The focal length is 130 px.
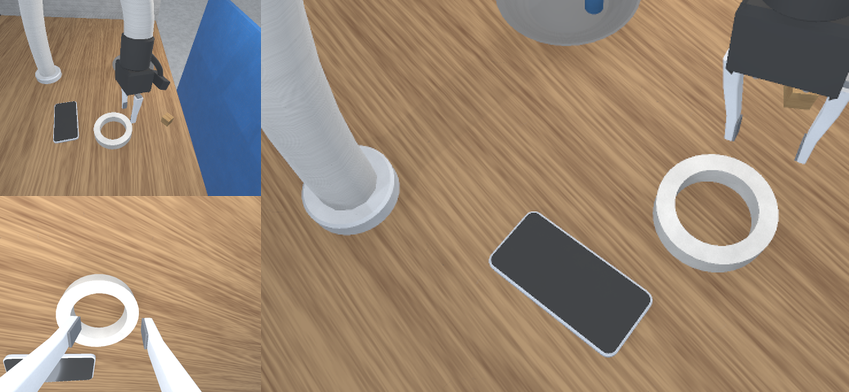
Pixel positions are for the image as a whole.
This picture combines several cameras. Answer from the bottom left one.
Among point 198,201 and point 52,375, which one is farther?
point 52,375

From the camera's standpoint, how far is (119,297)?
0.163 metres

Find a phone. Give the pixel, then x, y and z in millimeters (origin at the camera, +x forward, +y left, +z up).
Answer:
(64, 368), at (224, 119, -132)

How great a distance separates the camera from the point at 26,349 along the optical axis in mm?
200

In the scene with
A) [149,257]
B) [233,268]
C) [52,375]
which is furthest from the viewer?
[52,375]

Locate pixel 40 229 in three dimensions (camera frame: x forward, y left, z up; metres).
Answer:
(0.132, 0.098, 0.070)

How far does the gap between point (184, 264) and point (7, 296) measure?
0.244 meters

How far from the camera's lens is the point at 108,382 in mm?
283

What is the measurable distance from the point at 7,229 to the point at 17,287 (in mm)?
67

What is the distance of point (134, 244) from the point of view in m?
0.160

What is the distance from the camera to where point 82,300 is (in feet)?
0.592

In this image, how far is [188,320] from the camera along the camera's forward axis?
0.792 ft

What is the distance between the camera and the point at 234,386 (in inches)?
16.60

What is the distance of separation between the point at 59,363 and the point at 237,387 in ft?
1.808

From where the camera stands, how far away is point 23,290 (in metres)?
0.158

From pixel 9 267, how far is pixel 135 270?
154mm

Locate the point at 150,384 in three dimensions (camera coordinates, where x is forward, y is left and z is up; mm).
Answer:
(322, -51, -227)

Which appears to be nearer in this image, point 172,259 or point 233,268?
point 172,259
